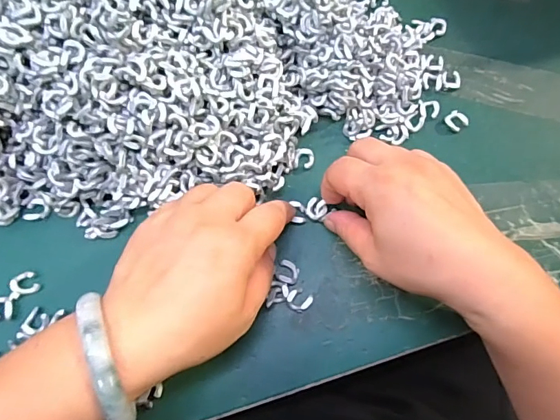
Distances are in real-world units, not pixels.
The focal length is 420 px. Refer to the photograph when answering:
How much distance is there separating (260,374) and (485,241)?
6.22 inches

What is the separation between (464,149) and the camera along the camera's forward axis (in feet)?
1.00

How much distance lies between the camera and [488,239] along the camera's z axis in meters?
0.21

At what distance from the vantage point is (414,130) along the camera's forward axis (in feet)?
1.02

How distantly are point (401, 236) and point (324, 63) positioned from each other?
5.99 inches

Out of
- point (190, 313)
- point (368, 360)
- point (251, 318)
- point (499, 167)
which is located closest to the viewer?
point (190, 313)

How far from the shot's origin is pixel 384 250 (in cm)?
22.9

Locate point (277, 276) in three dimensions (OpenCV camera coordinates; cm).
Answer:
(-0.1, 4.4, 28.0)

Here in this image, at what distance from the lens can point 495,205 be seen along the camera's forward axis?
0.960ft

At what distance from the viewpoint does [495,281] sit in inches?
8.06

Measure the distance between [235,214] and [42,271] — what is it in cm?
14.7

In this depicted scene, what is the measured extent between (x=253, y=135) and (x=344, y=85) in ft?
0.24

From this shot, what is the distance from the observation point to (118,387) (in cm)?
19.6

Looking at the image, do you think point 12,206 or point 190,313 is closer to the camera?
point 190,313

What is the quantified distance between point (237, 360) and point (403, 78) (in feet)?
0.76

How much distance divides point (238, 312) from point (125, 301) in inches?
2.18

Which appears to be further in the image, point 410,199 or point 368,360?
point 368,360

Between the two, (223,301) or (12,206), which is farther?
(12,206)

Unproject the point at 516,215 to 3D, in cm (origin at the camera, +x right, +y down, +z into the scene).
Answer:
(16.8, 0.4, 28.9)

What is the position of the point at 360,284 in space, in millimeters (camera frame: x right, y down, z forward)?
(54, 50, 282)

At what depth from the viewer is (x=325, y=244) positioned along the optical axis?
0.29 m

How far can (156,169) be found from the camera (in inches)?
11.02

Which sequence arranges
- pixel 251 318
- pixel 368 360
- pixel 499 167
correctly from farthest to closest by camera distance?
pixel 499 167 → pixel 368 360 → pixel 251 318
